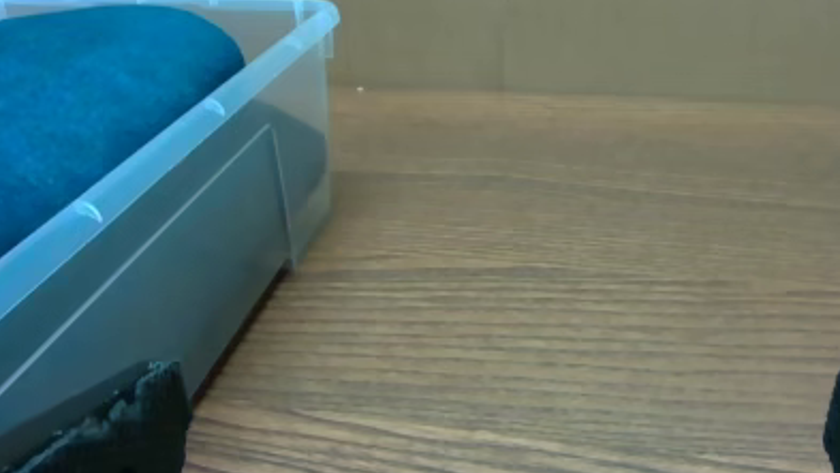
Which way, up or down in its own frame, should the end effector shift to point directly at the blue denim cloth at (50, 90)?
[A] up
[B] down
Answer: [B]
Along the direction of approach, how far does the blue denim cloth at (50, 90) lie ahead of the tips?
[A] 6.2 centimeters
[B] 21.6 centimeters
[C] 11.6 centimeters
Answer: [B]
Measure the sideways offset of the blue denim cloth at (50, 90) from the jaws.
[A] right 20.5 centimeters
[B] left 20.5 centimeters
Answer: [B]
